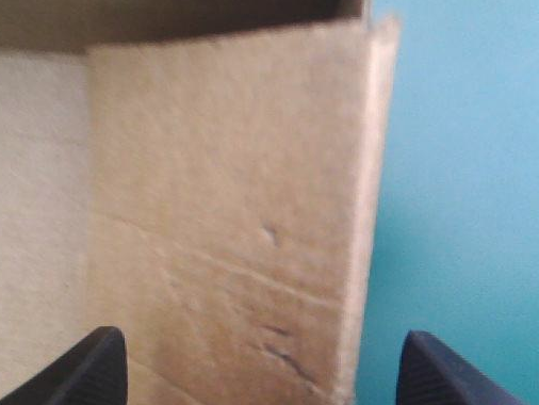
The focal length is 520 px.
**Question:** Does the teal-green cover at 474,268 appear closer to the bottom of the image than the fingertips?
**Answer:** No.

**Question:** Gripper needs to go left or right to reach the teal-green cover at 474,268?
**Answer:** It's right for the teal-green cover at 474,268.

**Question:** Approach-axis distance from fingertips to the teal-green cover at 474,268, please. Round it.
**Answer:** About 3 in.

